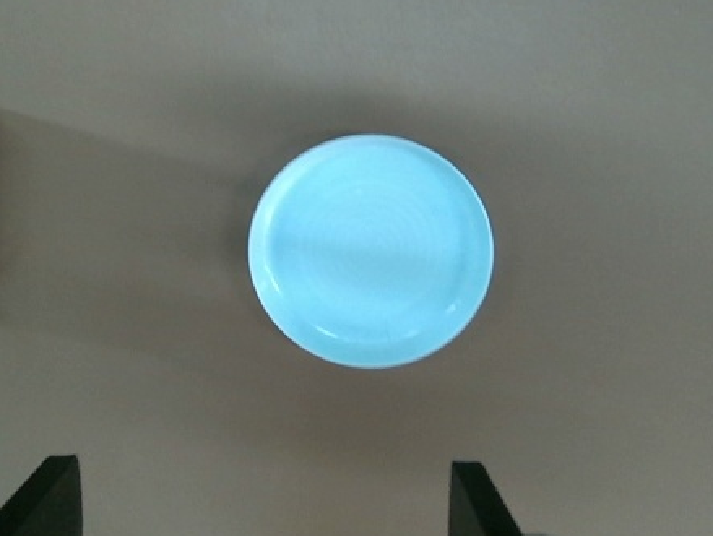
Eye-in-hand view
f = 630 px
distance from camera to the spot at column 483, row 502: 130 millimetres
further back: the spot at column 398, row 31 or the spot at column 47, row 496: The spot at column 398, row 31
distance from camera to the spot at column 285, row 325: 499 millimetres
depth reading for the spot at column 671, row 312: 507 millimetres
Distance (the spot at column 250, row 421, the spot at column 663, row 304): 351 millimetres
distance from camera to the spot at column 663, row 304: 505 millimetres
